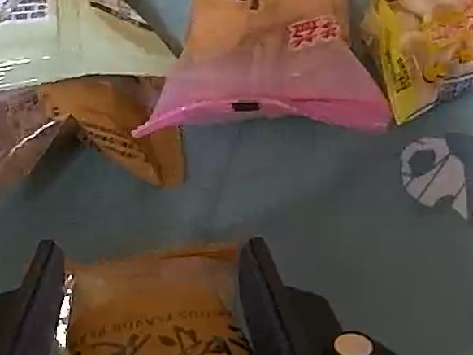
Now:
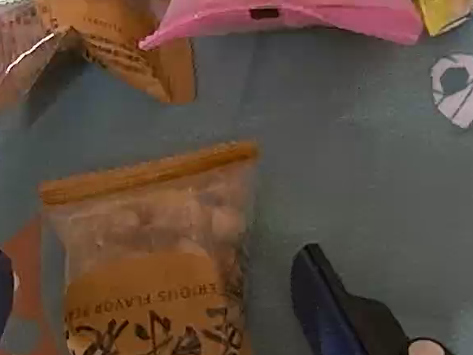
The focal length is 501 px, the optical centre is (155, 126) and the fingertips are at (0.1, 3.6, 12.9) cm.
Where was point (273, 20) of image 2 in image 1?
[254, 112]
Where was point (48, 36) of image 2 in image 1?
[49, 123]
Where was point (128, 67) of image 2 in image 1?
[123, 152]
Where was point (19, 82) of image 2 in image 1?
[21, 163]
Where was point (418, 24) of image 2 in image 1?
[386, 114]
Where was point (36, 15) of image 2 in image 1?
[39, 102]
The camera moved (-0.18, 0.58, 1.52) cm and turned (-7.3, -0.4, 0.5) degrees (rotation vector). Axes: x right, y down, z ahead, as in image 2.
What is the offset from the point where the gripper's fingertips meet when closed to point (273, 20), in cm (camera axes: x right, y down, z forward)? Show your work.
Match in image 1: (254, 112)
Lens distortion: too large to triangulate
Estimated depth ≈ 14.0 cm
Right of the camera ≈ 3.4 cm
Down from the camera ≈ -3.1 cm
From the fingertips = (right, down, depth) - fingertips = (3.4, -3.1, 14.0) - (0.1, 3.6, 12.9) = (3.3, -6.7, 1.1) cm
Would the fingertips close on that exact spot? no
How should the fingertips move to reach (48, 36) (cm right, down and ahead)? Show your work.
Match in image 1: (49, 123)
Lens distortion: too large to triangulate
Estimated depth ≈ 15.0 cm
Right of the camera = (x - centre x) · depth / focal length = (48 - 155) · 15.0 / 501 = -3.2 cm
Down from the camera = (y - centre y) · depth / focal length = (36 - 126) · 15.0 / 501 = -2.7 cm
From the fingertips = (right, down, depth) - fingertips = (-3.2, -2.7, 15.0) - (0.1, 3.6, 12.9) = (-3.3, -6.3, 2.1) cm
Would the fingertips close on that exact spot? no
